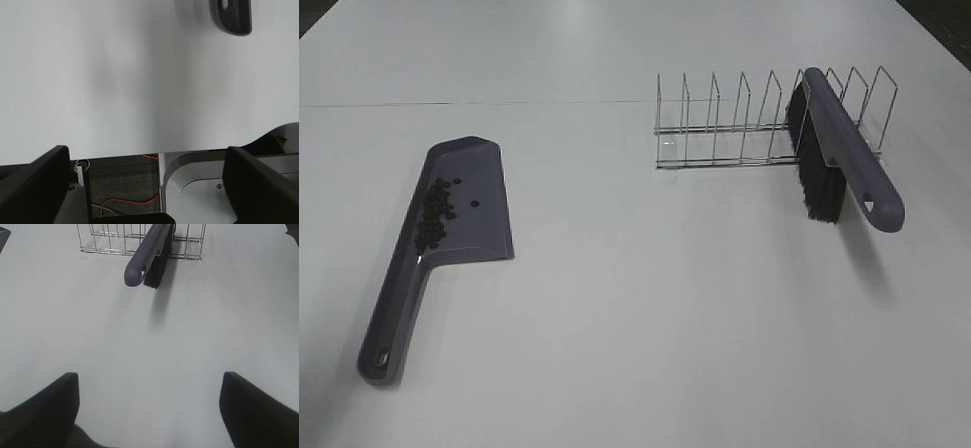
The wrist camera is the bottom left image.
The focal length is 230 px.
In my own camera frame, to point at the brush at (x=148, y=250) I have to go up.
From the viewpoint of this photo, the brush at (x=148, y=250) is 36 cm away.
